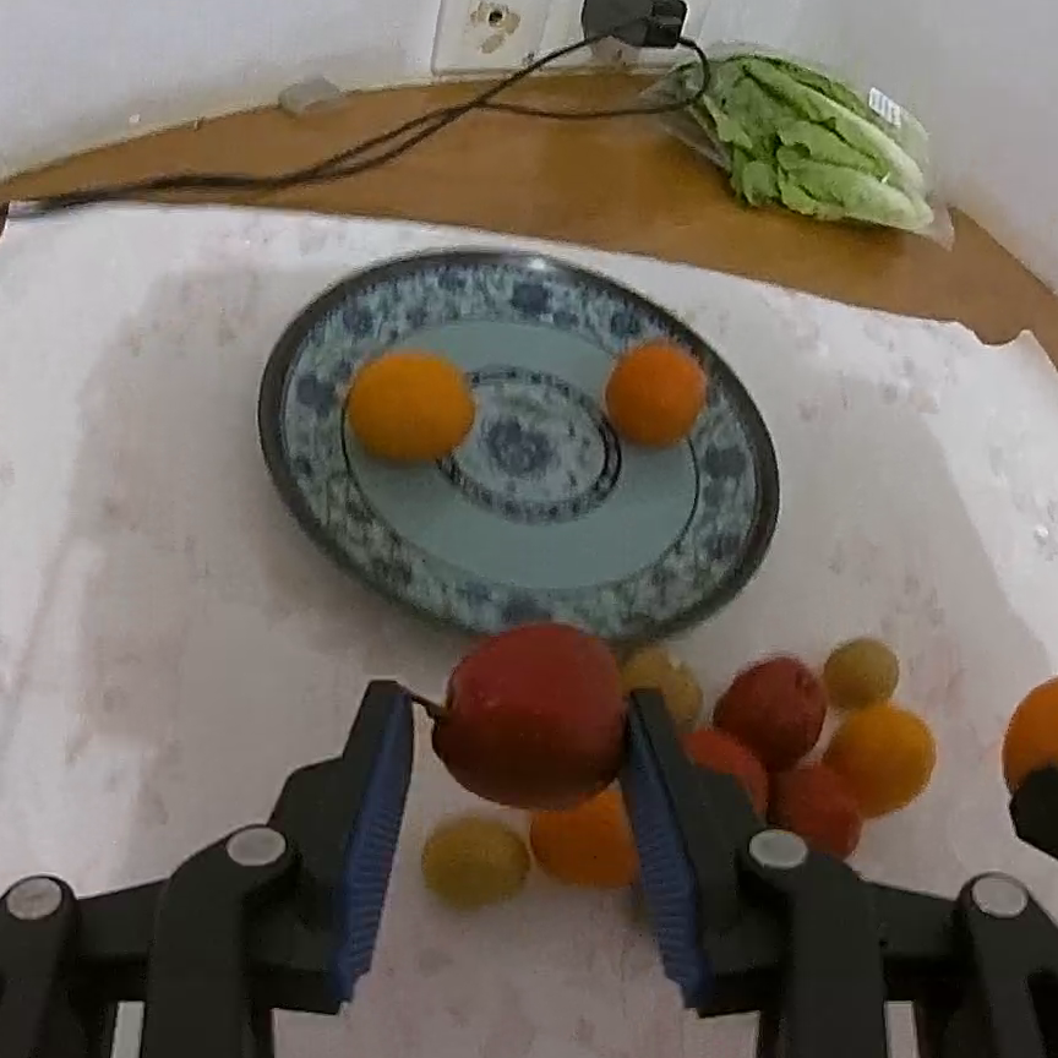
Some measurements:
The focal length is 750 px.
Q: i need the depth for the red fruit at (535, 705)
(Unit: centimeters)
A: 10.7 cm
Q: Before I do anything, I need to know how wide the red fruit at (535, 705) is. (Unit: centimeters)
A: 2.7 cm
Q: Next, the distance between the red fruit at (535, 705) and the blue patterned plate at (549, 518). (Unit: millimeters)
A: 134 mm
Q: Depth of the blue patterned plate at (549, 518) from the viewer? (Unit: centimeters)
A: 23.8 cm
